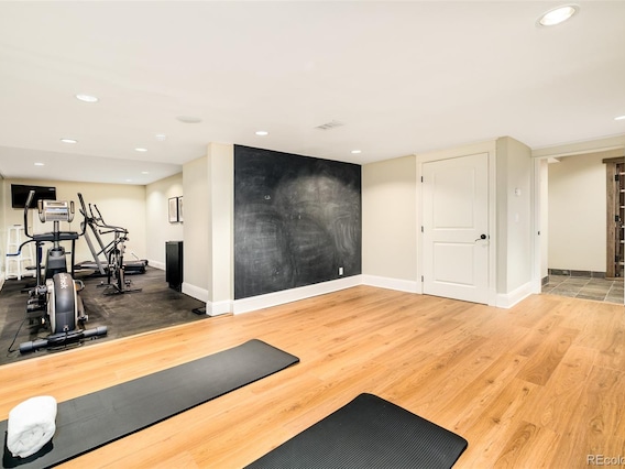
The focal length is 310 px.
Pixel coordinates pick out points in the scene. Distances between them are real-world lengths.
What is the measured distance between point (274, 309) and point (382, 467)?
115 inches

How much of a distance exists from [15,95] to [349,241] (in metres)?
4.68

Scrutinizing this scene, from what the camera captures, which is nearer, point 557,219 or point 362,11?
point 362,11

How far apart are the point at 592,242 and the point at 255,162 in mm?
6644

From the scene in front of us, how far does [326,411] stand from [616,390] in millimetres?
2062

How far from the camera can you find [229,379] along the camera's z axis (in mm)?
2383

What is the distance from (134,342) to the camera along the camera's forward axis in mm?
3114

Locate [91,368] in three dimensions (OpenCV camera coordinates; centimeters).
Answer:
(-187, 113, 256)

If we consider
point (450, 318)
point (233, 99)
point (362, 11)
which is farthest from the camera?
point (450, 318)

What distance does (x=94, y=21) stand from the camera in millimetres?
1593

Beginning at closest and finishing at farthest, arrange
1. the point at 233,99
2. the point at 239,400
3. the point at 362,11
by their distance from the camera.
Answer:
1. the point at 362,11
2. the point at 239,400
3. the point at 233,99

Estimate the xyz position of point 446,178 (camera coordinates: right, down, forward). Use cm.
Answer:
(205, -86, 480)

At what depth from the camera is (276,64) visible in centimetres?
208

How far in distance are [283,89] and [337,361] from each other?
2.33 meters

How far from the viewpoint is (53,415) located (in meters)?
1.67

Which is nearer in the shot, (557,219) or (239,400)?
(239,400)

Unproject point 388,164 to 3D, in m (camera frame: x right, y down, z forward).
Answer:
(1.36, -1.24, 5.52)

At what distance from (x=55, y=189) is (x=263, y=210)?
690 centimetres

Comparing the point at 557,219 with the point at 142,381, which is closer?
the point at 142,381

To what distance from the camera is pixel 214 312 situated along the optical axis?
403 centimetres

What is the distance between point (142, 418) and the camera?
6.21ft

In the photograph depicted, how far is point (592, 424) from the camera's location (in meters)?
1.86

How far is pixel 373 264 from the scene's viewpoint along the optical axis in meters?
5.80
